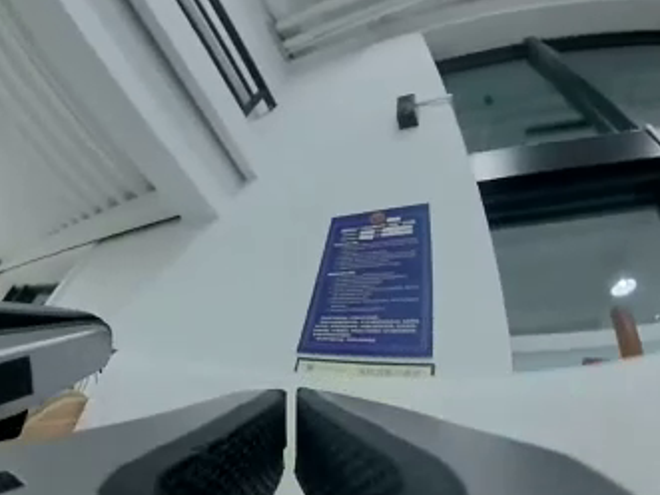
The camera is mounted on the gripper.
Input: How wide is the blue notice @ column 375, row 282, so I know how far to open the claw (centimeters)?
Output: 29.4
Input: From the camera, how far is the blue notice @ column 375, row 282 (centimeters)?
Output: 71.1
